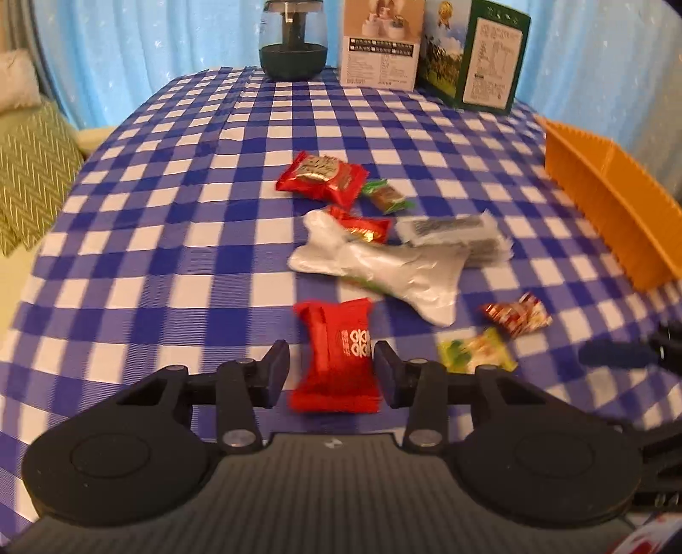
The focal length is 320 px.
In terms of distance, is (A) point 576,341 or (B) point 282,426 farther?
(A) point 576,341

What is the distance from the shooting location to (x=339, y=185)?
0.815 feet

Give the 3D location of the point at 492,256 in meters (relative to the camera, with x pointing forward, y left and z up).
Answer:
(0.221, -0.122, 0.010)

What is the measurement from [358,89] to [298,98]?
10.8cm

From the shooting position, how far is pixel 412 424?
0.07 m

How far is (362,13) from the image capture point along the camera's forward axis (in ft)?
1.27

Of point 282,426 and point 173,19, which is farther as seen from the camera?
point 173,19

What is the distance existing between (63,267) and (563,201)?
1.723 ft

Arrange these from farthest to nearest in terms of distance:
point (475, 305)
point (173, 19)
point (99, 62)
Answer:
point (99, 62) → point (173, 19) → point (475, 305)

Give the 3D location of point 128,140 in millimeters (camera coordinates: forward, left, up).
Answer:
(338, 274, 174)

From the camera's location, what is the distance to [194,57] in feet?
2.38

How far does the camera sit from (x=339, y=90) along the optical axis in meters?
0.46

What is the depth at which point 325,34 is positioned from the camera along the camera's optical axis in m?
0.48

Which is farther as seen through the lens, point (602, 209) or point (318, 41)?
point (318, 41)

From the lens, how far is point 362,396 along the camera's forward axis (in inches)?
5.72

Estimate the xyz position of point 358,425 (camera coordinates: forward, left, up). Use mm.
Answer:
(147, -13, -79)

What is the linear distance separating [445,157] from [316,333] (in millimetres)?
276

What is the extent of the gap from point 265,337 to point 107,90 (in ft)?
3.92

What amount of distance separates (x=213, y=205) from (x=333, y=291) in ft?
0.43

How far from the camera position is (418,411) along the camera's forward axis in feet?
0.23

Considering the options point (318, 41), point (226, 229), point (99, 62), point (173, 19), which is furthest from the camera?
point (99, 62)

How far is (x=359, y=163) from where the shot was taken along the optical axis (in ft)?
1.01

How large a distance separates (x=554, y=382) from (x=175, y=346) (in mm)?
242
